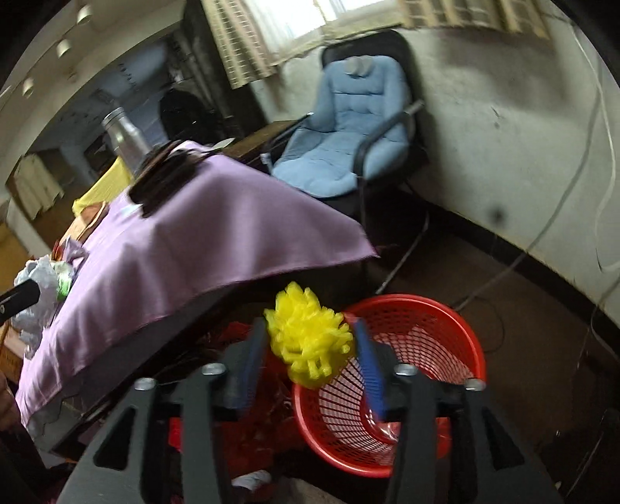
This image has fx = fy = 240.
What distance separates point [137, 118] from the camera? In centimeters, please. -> 323.9 cm
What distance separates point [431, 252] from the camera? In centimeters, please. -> 95.7 cm
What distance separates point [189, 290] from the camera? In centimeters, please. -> 22.1 cm
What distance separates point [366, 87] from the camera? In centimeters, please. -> 65.3 cm
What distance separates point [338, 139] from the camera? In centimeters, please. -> 86.1 cm
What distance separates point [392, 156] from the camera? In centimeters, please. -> 61.1 cm
